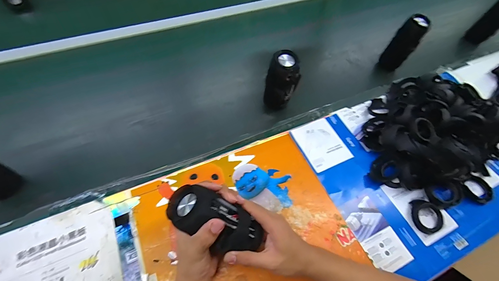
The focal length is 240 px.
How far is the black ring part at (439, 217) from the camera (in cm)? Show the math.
Edge pixels: (426, 200), (426, 234)
Actual size ≈ 6.6 cm
Apparent size = 234 - 200 = 34 px
Depth = focal length × actual size / apparent size = 240 × 6.6 / 34 = 46.6 cm
